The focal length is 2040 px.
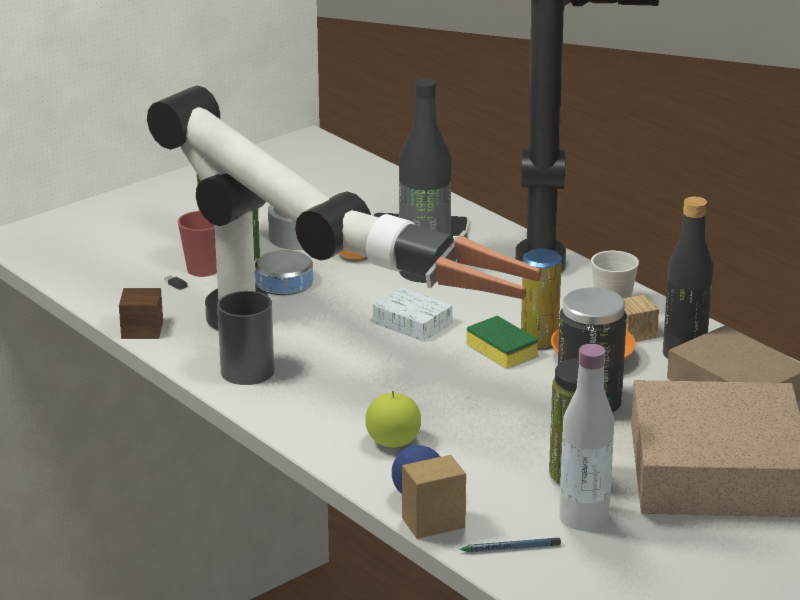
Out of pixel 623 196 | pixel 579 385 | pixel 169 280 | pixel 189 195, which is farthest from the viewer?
pixel 623 196

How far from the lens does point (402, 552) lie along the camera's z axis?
2436 millimetres

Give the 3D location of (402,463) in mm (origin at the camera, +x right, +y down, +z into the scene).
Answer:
(3, 197, 2459)

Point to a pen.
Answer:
[512,545]

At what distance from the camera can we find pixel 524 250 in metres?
3.011

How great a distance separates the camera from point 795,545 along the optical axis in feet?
7.885

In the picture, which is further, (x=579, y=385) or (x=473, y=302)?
(x=473, y=302)

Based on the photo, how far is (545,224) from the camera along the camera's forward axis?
2.981 m

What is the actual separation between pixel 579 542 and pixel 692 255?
0.495 m

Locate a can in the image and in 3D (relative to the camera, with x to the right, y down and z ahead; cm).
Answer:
(284, 272), at (-16.7, -4.0, 295.0)

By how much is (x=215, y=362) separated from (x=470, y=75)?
352.0 cm

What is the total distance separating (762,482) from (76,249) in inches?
46.25

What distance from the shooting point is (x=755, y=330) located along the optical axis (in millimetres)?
4774

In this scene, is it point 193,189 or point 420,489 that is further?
point 193,189

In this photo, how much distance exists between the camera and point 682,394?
8.452 feet

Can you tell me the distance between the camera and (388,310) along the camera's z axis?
112.58 inches

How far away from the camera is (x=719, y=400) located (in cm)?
256.3

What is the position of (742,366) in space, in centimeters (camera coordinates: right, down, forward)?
(45.2, 8.8, 268.7)

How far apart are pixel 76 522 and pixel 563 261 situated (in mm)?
1028
